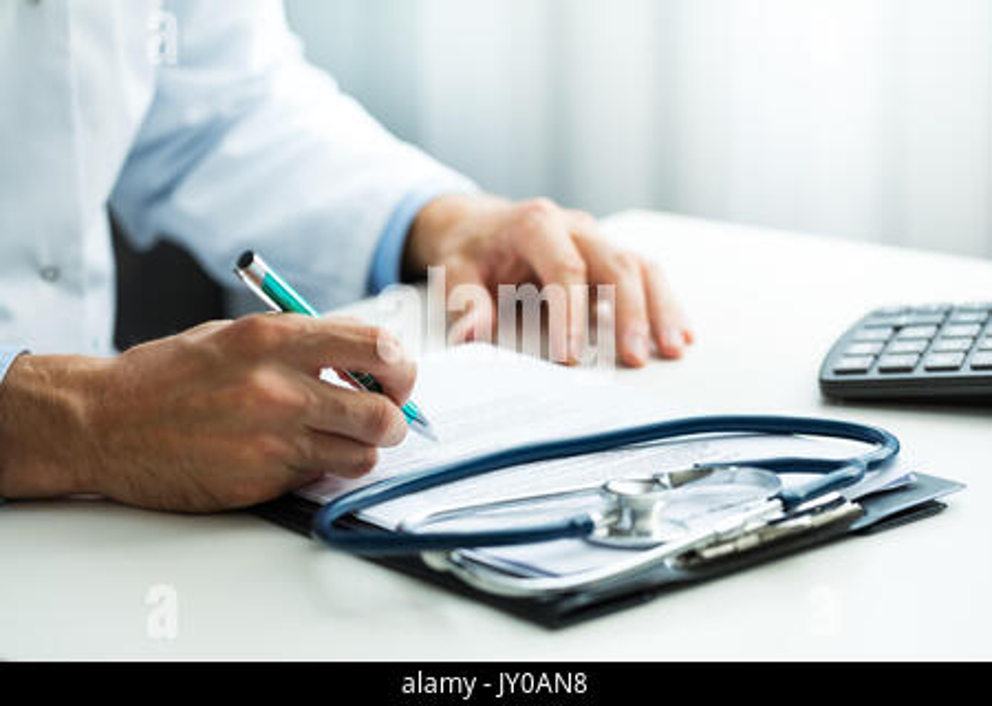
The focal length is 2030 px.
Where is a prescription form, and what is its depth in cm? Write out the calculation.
Position in the image: (550, 411)
Edge pixels: (298, 490), (902, 464)
Size in pixels = √((902 - 298)² + (490 - 464)²) = 605 px
Physical size ≈ 28.6 cm
Depth = focal length · physical size / size in pixels = 2030 · 28.6 / 605 = 96.0 cm
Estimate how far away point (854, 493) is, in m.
0.851
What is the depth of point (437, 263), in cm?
126.6
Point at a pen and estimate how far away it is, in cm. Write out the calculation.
Position in the image: (300, 305)
Edge pixels: (239, 259), (435, 440)
Size in pixels = √((435 - 239)² + (440 - 259)²) = 267 px
Physical size ≈ 11.7 cm
Depth = focal length · physical size / size in pixels = 2030 · 11.7 / 267 = 89.0 cm
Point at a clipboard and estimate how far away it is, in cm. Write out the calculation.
Position in the image: (655, 581)
Edge pixels: (259, 515), (960, 488)
Size in pixels = √((960 - 259)² + (515 - 488)²) = 702 px
Physical size ≈ 29.0 cm
Depth = focal length · physical size / size in pixels = 2030 · 29.0 / 702 = 83.9 cm
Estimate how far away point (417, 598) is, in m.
0.793
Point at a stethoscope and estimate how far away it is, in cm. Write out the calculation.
Position in the image: (618, 499)
Edge pixels: (327, 543), (896, 455)
Size in pixels = √((896 - 327)² + (543 - 455)²) = 576 px
Physical size ≈ 22.9 cm
Depth = focal length · physical size / size in pixels = 2030 · 22.9 / 576 = 80.7 cm
